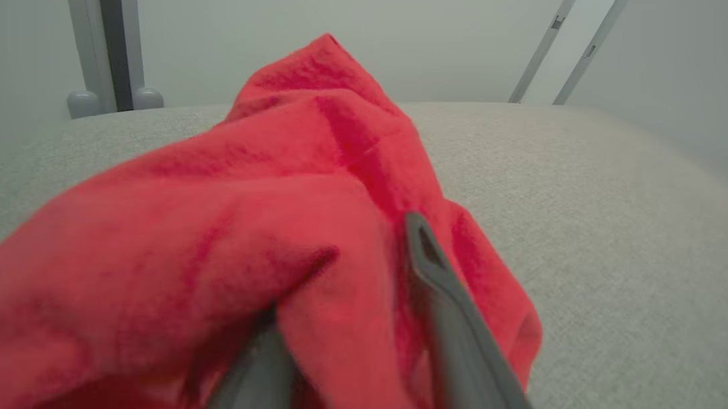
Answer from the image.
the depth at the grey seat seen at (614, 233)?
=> 22.4 cm
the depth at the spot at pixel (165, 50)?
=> 46.6 cm
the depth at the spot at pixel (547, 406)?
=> 11.8 cm
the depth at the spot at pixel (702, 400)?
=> 13.1 cm
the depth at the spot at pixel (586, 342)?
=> 14.5 cm
